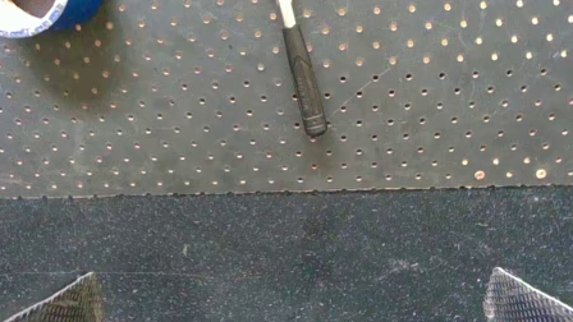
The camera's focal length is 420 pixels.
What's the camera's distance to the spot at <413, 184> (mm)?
362
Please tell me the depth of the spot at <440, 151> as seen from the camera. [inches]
13.5
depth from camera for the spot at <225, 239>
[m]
0.337
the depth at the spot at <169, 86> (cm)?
34.6
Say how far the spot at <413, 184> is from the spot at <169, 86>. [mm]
223
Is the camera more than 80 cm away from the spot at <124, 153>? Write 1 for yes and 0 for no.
0
